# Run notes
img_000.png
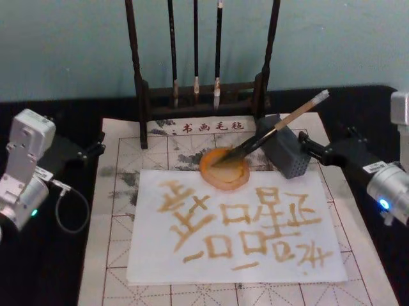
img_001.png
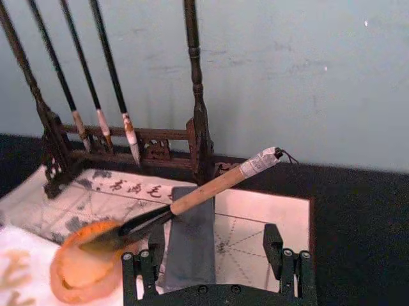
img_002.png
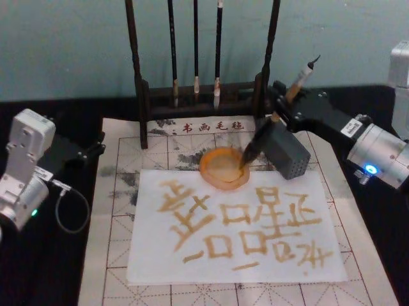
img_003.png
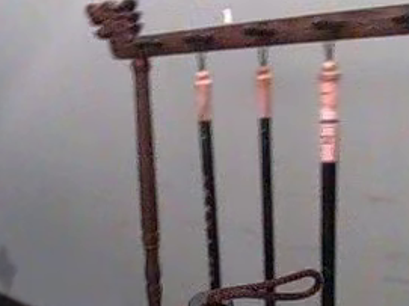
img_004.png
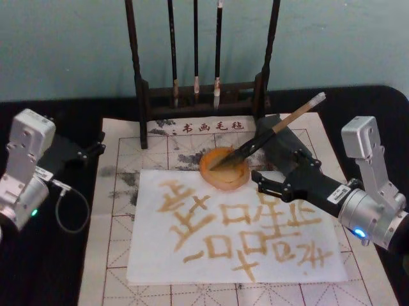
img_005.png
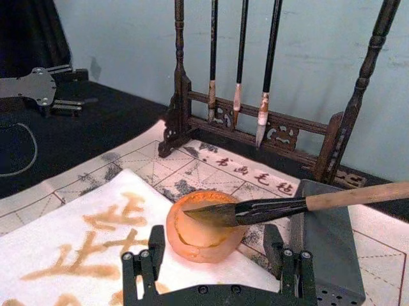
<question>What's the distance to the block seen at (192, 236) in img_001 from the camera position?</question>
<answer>Around 23.8 cm.</answer>
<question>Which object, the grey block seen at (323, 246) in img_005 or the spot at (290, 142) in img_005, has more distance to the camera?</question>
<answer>The spot at (290, 142) in img_005.</answer>
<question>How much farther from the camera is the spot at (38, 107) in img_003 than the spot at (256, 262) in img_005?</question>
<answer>47.1 cm.</answer>
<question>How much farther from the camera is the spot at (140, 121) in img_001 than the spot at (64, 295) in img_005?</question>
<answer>25.9 cm.</answer>
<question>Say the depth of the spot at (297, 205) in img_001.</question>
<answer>Around 33.7 cm.</answer>
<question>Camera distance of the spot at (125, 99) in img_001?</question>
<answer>Around 48.2 cm.</answer>
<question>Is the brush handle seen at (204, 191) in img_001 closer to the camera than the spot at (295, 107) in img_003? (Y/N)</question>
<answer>Y.</answer>
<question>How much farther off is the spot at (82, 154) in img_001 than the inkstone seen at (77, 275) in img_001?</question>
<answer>Around 13.1 cm.</answer>
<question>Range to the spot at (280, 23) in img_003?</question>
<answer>Around 32.5 cm.</answer>
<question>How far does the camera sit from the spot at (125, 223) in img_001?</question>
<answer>Around 27.2 cm.</answer>
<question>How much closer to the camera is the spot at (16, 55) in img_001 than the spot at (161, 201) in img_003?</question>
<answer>27.8 cm.</answer>
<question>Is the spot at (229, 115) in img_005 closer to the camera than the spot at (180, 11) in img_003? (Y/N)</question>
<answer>Y.</answer>
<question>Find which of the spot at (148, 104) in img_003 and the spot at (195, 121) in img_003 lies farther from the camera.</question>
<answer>The spot at (195, 121) in img_003.</answer>
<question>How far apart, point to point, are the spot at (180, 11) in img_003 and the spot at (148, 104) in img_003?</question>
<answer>Around 16.1 cm.</answer>
